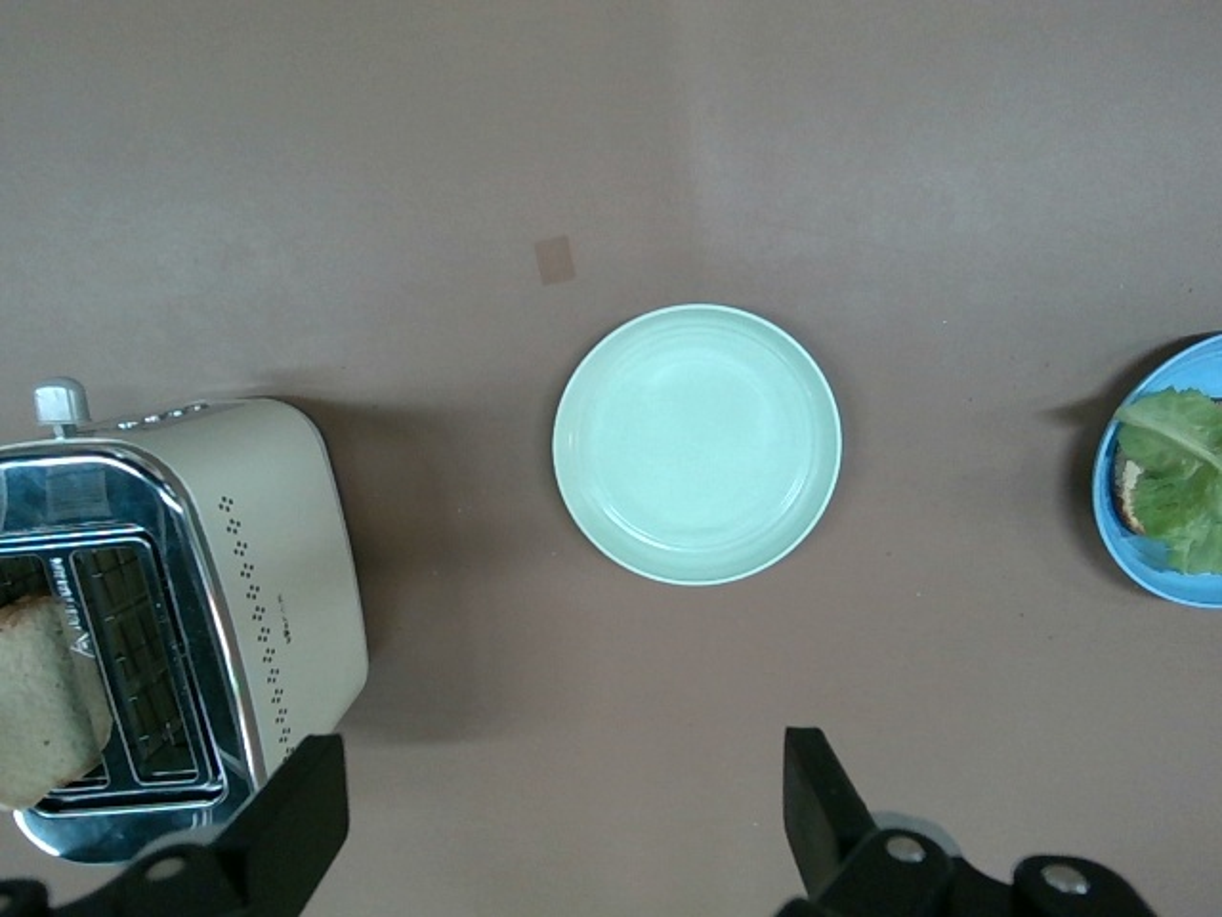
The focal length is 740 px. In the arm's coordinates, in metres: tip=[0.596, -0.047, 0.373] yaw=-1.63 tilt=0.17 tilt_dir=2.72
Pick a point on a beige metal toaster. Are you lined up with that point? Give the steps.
Beige metal toaster: at (268, 618)
Going straight down, the gripper lands at: (633, 424)
Error right in the image ≈ -0.209 m
Error up in the image ≈ -0.087 m
Image right, in the arm's axes = (cos(yaw), sin(yaw)) = (cos(-1.63), sin(-1.63)) = (-0.059, -0.998)
Image up, in the arm's axes = (-sin(yaw), cos(yaw)) = (0.998, -0.059)
Move = error right × image right + error up × image up = -0.209 × (-0.059, -0.998) + (-0.087) × (0.998, -0.059) = (-0.074, 0.214) m
Target = tip + move = (0.596, -0.047) + (-0.074, 0.214) = (0.522, 0.167) m
Length of the move = √((-0.074)² + 0.214²) = 0.226 m
Lined up (within 0.02 m)? 0.226 ≥ 0.02, so no
